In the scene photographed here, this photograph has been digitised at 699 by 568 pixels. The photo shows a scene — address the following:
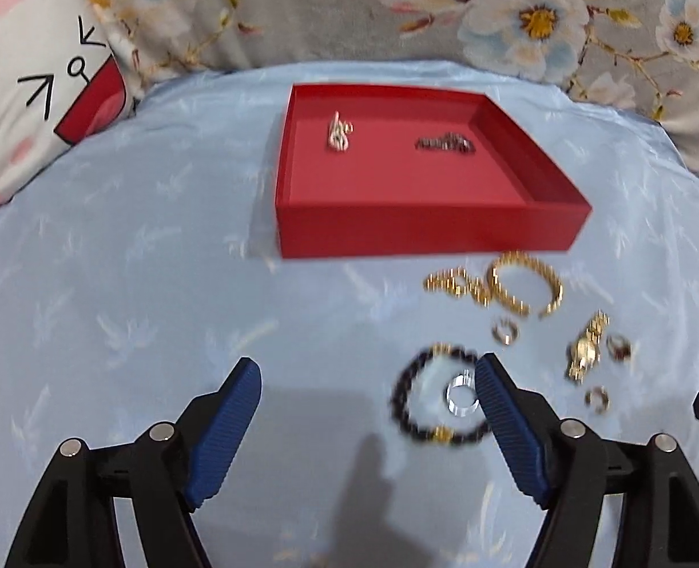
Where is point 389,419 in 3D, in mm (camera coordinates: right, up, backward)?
(20, -70, -171)

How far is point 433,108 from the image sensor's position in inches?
15.32

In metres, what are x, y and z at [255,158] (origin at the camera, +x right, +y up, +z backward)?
(-0.097, 0.127, -0.333)

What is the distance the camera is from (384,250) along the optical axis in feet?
0.79

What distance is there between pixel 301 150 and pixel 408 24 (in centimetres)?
29.6

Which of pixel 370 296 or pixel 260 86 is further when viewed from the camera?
pixel 260 86

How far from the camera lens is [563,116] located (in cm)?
41.0

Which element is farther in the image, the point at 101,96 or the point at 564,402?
the point at 101,96

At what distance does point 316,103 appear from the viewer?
374 mm

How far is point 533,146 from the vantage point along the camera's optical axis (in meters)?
0.29

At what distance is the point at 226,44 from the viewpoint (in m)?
0.44

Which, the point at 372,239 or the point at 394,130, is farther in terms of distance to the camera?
the point at 394,130

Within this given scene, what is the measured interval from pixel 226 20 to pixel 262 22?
60 millimetres

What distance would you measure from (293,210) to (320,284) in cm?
5.1

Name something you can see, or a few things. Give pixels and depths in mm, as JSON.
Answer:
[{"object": "red tray", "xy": [530, 161], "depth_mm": 303}, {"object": "pale blue bedsheet", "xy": [107, 305], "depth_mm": 204}]

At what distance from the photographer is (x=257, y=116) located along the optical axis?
1.282ft

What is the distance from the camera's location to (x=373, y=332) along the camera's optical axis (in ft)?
0.68

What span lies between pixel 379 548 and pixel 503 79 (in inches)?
24.18
